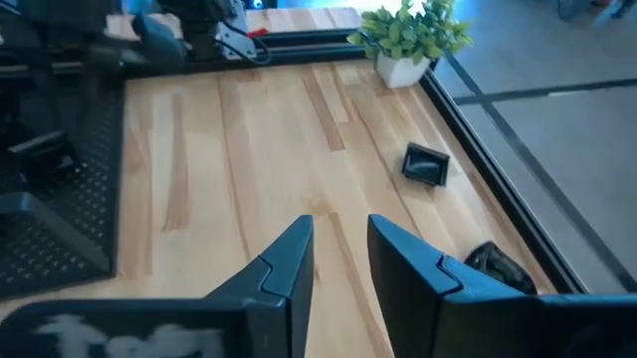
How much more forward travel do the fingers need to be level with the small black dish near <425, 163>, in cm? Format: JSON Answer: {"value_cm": 34.6}
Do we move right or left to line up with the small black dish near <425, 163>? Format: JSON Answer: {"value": "right"}
